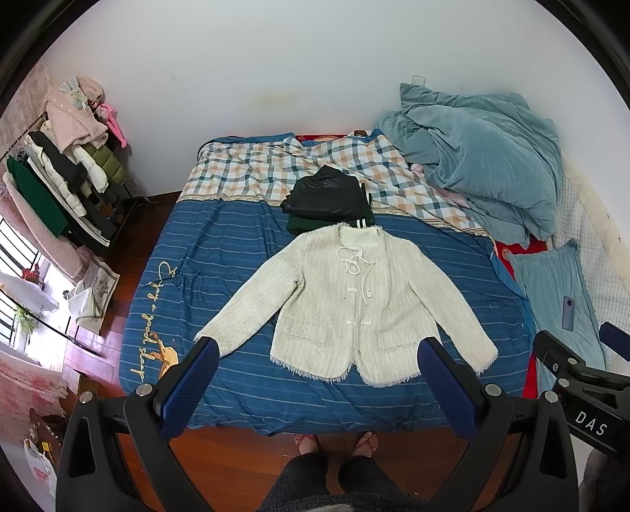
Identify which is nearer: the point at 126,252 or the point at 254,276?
the point at 254,276

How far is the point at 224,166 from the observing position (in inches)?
55.37

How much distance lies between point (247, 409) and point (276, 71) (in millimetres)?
1795

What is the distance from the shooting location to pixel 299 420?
723 mm

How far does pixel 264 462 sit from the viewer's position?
1013mm

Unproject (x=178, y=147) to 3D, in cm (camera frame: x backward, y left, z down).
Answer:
(-152.2, 112.6, -96.4)

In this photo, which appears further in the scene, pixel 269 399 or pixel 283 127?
pixel 283 127

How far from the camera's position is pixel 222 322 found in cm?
90.0

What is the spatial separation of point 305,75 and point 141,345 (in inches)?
69.00

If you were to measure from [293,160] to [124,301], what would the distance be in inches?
64.57

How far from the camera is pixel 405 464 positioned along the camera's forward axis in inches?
39.01

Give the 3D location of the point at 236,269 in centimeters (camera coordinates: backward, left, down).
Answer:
(-104.6, 37.3, 0.9)

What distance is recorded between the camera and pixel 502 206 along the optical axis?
1024 millimetres

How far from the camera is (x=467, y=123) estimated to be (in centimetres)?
91.0

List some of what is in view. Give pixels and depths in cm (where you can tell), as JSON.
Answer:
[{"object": "blue striped bed cover", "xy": [189, 252], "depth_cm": 105.9}, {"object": "clothes rack", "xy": [59, 173]}, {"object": "cream tweed jacket", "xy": [351, 307], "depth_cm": 95.2}]

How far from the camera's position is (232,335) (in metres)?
0.870

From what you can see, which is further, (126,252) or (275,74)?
(126,252)

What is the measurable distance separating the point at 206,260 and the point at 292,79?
1.246m
